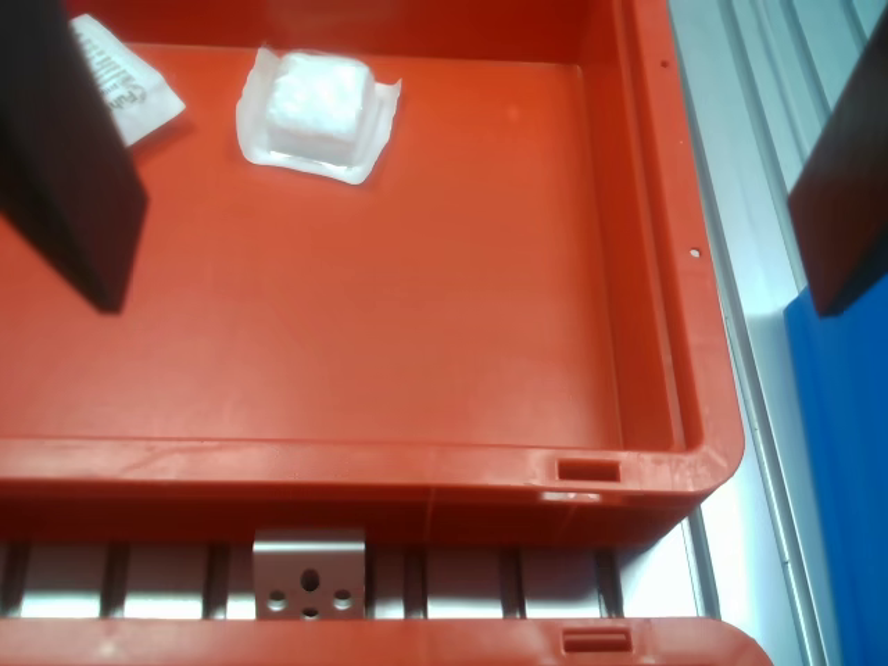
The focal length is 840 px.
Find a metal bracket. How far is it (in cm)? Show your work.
Pixel: (307, 569)
Endpoints: (254, 575), (364, 575)
Apparent span = 364 − 254 = 110 px
Real span ≈ 4.0 cm
Distance = focal length × real span / apparent span = 840 × 4.0 / 110 = 30.5 cm
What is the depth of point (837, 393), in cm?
36.7
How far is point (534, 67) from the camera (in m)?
0.487
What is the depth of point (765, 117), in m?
0.483
